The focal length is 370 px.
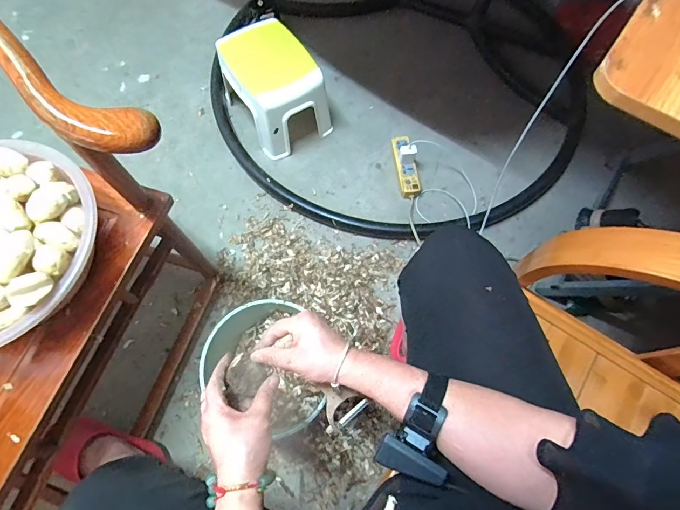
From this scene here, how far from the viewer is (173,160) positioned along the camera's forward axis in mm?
1092

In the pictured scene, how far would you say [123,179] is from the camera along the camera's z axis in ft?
1.738

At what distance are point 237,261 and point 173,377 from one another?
0.311 metres

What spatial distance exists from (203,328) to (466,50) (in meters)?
1.262

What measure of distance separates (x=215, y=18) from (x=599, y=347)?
58.41 inches

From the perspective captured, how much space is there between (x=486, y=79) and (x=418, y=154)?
479 millimetres

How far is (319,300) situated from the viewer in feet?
3.065

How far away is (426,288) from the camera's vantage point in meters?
0.486

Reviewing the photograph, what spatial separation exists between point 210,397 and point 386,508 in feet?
0.776

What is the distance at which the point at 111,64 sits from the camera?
4.108 feet

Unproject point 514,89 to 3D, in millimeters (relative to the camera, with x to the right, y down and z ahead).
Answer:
(601, -571, 1288)

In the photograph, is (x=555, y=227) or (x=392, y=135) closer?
(x=555, y=227)

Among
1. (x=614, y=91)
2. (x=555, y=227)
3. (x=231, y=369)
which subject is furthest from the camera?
(x=555, y=227)

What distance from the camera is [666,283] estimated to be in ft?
1.359

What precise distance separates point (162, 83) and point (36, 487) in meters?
1.118

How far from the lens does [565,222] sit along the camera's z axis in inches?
39.96

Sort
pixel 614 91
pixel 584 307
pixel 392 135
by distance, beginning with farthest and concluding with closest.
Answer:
1. pixel 392 135
2. pixel 584 307
3. pixel 614 91

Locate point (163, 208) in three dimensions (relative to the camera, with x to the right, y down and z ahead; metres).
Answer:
(-0.285, -0.075, 0.602)

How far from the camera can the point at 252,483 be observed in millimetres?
354

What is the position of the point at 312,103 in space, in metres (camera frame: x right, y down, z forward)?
(-0.075, -0.412, 1.017)

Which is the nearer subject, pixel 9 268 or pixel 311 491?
pixel 9 268

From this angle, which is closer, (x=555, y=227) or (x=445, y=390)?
(x=445, y=390)

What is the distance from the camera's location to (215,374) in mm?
429
